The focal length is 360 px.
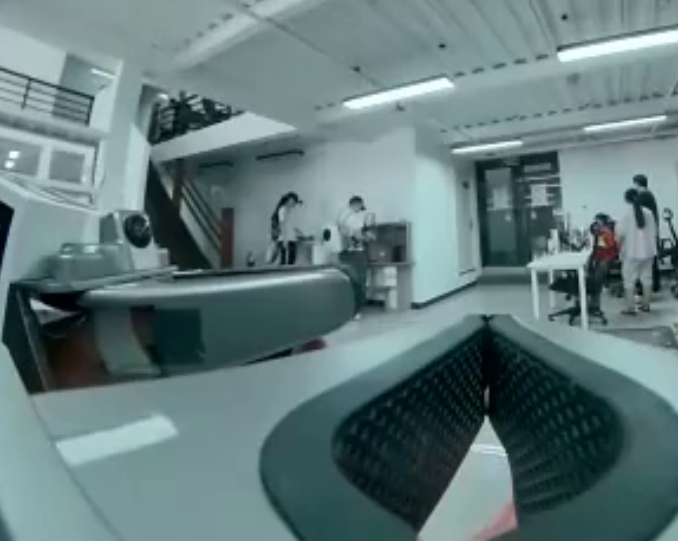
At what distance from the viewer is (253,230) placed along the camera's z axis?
252.24 inches

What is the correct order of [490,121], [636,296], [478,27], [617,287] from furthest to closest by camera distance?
[490,121] > [617,287] > [636,296] > [478,27]

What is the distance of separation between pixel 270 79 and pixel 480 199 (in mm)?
3530

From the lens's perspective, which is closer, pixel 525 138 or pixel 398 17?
pixel 398 17

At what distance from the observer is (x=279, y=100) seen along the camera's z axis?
14.477 feet

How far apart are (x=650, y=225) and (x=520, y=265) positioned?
2.21 metres

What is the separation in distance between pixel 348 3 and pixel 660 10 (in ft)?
8.56

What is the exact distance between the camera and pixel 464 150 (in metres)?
4.93

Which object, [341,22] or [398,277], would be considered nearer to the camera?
[341,22]

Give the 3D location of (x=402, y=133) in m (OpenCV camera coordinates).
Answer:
(0.841, -1.941, 4.903)

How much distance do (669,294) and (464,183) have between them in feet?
11.62

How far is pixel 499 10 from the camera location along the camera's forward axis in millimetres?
2039

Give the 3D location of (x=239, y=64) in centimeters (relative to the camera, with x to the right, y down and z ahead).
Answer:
(-118.6, -203.3, 353.8)

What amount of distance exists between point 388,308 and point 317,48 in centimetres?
362.7

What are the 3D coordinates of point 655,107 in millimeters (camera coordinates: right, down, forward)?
(4257, -2012, 3219)

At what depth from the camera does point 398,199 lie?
16.591ft

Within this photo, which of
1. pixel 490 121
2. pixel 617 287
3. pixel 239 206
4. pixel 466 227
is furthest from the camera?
pixel 239 206

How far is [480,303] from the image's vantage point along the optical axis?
4.91 meters

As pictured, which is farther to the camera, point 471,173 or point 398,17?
point 471,173

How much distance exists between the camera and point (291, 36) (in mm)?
2802

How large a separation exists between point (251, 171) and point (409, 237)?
10.153 ft

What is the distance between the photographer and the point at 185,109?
685.7 centimetres

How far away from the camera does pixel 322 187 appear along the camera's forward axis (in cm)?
569.5
